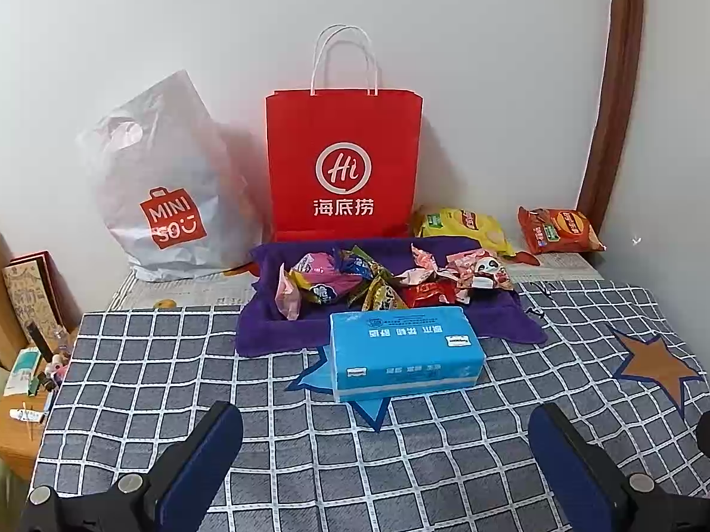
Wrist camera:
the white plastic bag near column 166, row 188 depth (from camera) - 43.5 centimetres
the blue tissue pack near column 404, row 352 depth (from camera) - 36.5 centimetres
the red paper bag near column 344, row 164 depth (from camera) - 52.7 centimetres
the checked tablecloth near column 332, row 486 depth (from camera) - 29.6 centimetres
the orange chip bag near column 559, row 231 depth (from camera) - 69.9 centimetres
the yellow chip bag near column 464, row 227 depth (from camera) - 65.6 centimetres
